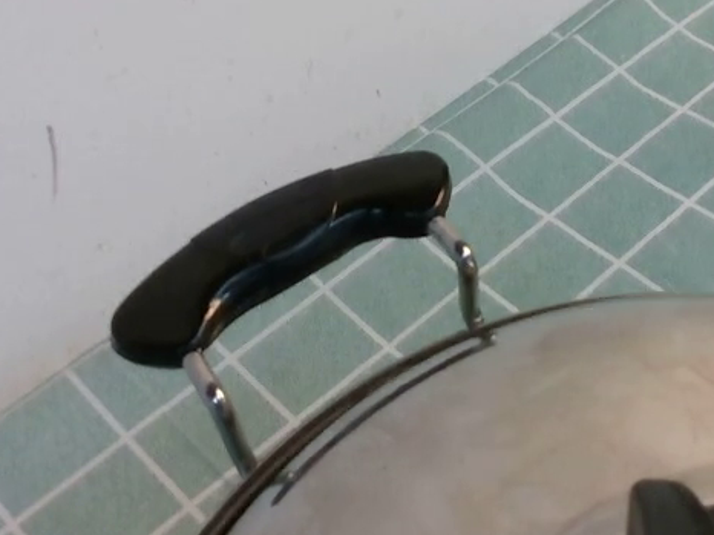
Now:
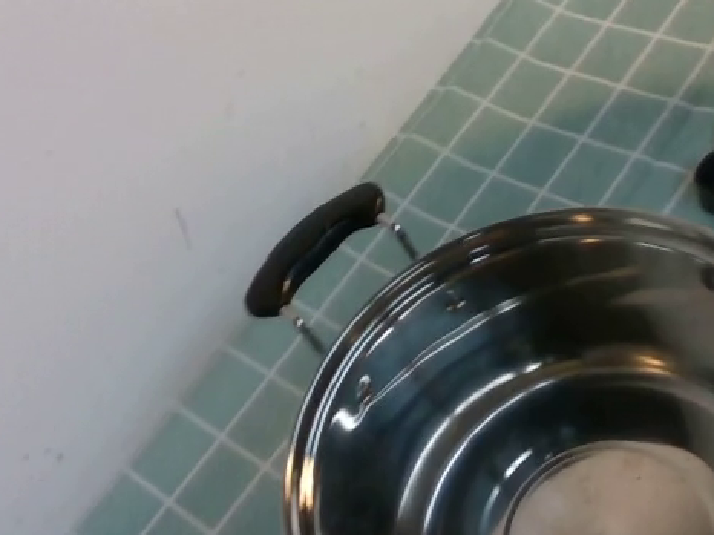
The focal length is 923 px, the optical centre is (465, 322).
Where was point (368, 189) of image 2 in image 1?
[427, 162]
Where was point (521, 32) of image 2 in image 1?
[623, 41]
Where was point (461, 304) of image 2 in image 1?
hidden
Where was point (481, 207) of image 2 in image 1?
[526, 260]
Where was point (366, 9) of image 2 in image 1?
out of view
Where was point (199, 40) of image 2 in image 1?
out of view
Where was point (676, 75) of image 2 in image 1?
out of view
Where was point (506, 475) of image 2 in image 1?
out of view
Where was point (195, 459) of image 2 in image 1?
out of view
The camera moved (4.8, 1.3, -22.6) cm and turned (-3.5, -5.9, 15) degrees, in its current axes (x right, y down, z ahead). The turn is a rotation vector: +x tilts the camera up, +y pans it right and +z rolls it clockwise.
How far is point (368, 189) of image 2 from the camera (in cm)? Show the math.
In image 1: (427, 162)
Lens distortion: small
Corrected for the turn = (427, 162) rotated by (3.5, 5.9, -15) degrees = (473, 107)
Disparity in x = 473 − 368 = 105 px
Pixels from centre = 473 − 465 = 8 px
Depth = (focal length × move right − pixels from centre × move ahead) ÷ disparity = (923 × 4.8 − 8 × (-22.6)) ÷ 105 = (4430.4 − (-180.8)) ÷ 105 = 4611.2 ÷ 105 = 43.9 cm
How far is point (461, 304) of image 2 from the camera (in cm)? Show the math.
In image 1: hidden, so can't triangulate
Estimated depth ≈ 45.3 cm
